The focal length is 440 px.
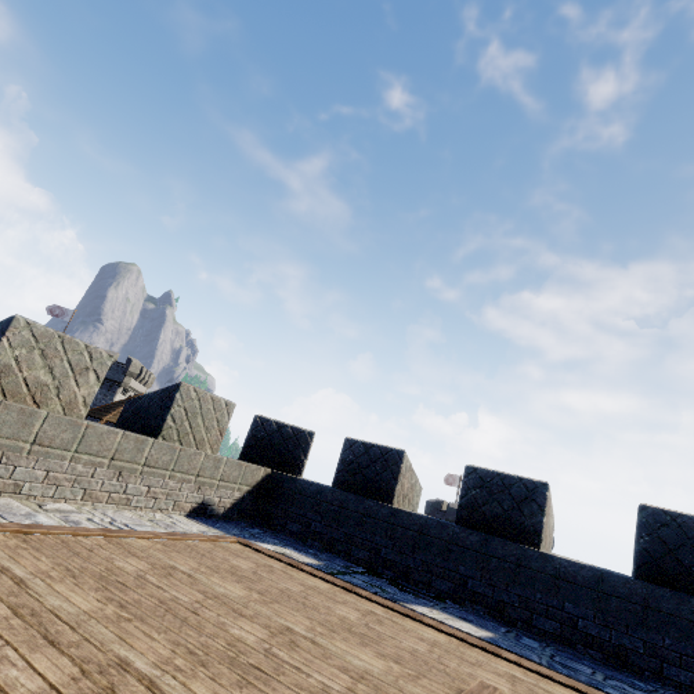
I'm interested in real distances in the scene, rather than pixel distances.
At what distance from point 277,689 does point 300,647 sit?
0.75m

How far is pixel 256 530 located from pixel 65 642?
18.9ft

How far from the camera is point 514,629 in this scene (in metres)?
5.90

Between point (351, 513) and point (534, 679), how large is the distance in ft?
13.7

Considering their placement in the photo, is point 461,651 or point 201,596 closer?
point 201,596

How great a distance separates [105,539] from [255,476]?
4008 millimetres

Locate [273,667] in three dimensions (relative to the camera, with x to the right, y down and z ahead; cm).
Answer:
(-46, 206, 299)

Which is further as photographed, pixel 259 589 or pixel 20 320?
pixel 20 320

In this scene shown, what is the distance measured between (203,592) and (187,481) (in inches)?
147

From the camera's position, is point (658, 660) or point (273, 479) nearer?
point (658, 660)

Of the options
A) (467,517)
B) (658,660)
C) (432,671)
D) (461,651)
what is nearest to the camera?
(432,671)

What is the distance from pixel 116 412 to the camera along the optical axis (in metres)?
29.7

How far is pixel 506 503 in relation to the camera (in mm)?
6995

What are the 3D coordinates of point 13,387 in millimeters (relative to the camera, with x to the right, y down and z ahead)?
(-4037, 491, 5698)

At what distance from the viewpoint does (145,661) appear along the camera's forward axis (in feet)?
8.69

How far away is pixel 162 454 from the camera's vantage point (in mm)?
7141

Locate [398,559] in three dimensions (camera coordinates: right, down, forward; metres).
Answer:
(0.87, 3.43, 7.27)

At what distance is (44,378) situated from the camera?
5967mm

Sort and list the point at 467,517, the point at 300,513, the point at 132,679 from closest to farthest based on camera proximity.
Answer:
the point at 132,679 → the point at 467,517 → the point at 300,513

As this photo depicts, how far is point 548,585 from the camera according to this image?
6.09 m

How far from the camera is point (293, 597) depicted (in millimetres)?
4660

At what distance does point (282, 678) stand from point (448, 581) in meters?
4.61

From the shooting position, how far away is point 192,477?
7649mm
